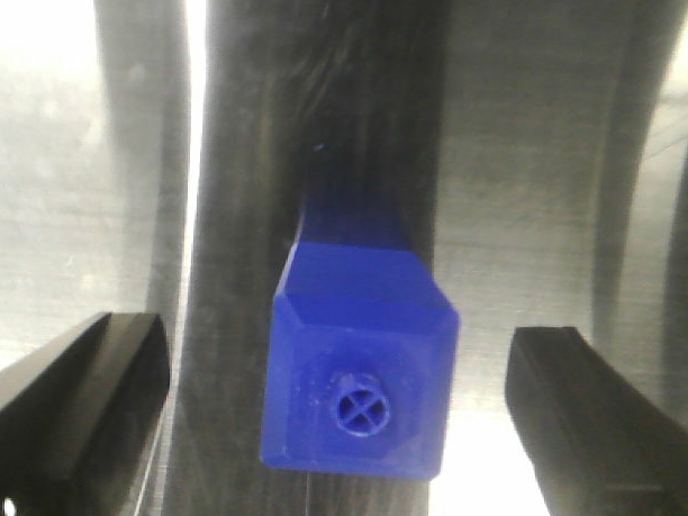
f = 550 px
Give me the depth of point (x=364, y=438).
approximately 133 mm
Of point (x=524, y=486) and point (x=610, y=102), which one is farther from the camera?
point (x=524, y=486)
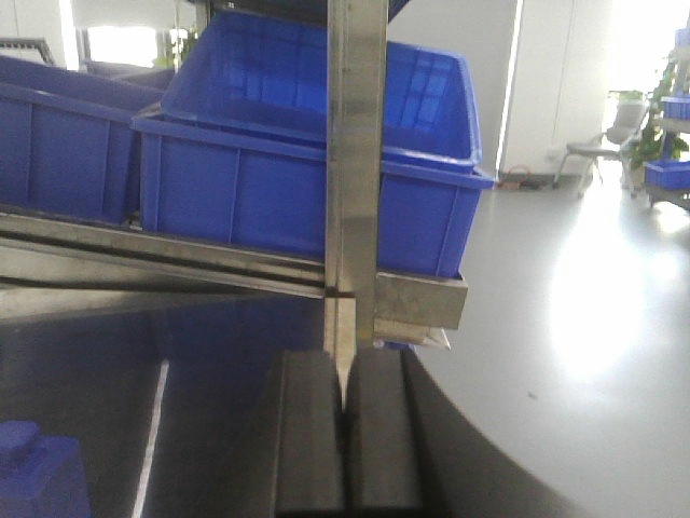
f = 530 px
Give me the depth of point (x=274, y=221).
approximately 740 mm
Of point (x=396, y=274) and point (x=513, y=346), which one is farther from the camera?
point (x=513, y=346)
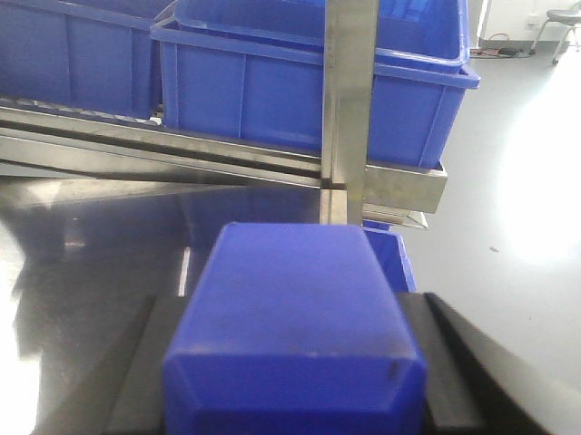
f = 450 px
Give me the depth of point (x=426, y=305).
approximately 107 mm
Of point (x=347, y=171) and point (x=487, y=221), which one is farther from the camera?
point (x=487, y=221)
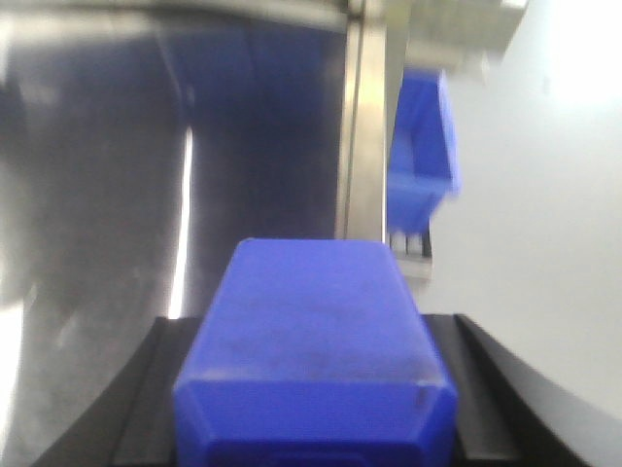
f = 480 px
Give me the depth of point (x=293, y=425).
approximately 66 mm
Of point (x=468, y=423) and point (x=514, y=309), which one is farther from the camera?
point (x=514, y=309)
